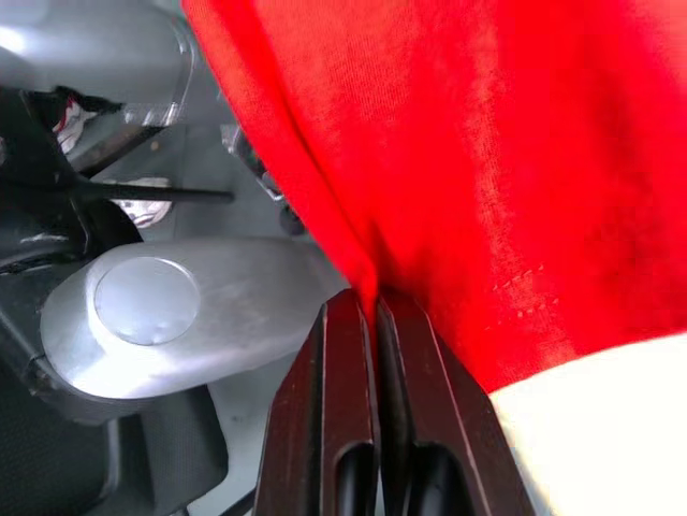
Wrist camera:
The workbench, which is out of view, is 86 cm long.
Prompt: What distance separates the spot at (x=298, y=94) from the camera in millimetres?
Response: roughly 95 mm

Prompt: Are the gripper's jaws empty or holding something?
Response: The jaws are closed on part of the fabric.

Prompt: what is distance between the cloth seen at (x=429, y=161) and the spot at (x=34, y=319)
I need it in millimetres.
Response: roughly 232 mm

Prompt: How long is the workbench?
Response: The workbench is 86 cm long.

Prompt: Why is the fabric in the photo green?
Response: The fabric isn't green; it is bright red.

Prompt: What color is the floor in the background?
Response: The floor in the background is gray.

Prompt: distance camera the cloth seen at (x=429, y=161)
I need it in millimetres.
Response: roughly 92 mm

